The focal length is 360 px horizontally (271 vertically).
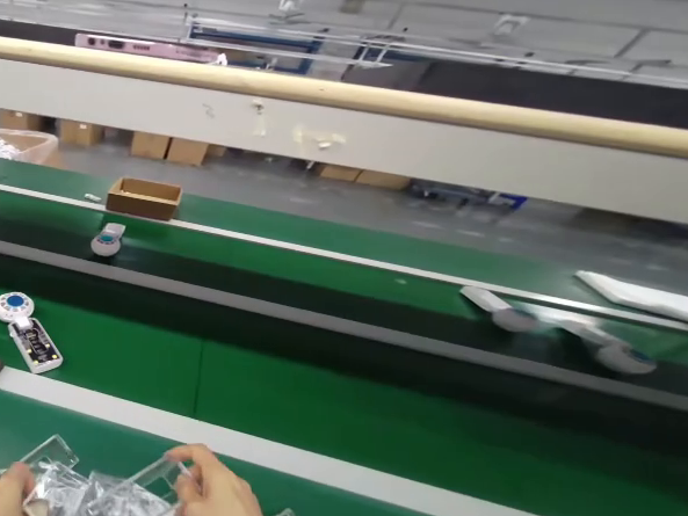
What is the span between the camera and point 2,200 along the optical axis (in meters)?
0.79

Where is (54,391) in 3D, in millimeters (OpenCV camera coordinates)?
(-333, 249, 391)

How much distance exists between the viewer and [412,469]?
2.054ft

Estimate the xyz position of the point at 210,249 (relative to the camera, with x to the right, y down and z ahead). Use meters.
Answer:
(-0.292, -0.025, 0.962)

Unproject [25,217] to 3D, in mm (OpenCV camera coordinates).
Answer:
(-793, -149, 774)

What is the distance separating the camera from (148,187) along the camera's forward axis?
106.2cm

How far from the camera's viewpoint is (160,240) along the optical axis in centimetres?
89.6

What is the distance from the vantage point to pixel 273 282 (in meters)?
1.02

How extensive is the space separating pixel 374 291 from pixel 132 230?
64.9 centimetres

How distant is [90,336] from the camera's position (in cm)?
50.4

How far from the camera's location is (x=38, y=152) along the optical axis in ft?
3.92

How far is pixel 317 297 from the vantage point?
3.446 feet

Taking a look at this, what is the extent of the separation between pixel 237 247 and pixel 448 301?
1.766 ft

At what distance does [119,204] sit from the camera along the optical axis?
89.0cm
